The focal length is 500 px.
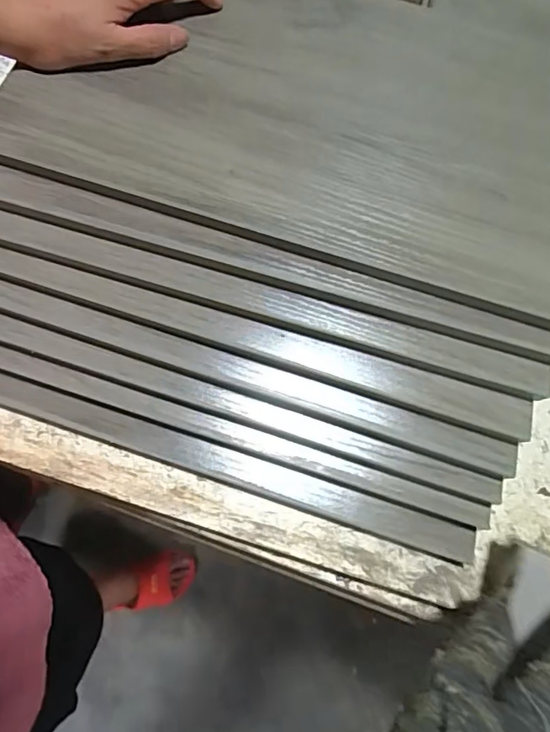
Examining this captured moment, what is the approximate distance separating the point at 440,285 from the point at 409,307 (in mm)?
22

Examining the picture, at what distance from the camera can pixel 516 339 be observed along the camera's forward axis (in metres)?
0.301

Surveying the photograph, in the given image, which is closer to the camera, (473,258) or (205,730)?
(473,258)

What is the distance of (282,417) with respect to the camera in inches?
12.78

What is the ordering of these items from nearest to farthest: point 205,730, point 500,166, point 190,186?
point 190,186
point 500,166
point 205,730

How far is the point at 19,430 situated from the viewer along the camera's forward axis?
334 mm

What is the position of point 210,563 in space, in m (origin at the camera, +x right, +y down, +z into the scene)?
(-0.154, 0.446, 1.229)

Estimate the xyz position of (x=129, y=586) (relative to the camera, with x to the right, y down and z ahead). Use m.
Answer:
(-0.310, 0.455, 1.114)

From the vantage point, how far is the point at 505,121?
1.060 ft

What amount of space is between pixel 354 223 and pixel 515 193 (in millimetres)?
109

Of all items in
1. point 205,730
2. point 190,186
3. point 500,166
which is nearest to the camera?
point 190,186

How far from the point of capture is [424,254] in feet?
0.962

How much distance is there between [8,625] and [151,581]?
2.061 feet

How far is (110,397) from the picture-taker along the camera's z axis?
322 millimetres

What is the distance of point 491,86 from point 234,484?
323 mm

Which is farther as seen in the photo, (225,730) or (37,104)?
(225,730)

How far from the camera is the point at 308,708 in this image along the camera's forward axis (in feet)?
3.757

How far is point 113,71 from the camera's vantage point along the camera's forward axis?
0.976 feet

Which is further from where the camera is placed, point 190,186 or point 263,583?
point 263,583

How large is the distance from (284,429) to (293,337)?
6.0 cm

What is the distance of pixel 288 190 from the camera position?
291 millimetres

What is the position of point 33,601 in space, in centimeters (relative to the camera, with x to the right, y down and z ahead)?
(-28.0, 26.5, 60.0)

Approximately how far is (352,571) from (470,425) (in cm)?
11.8
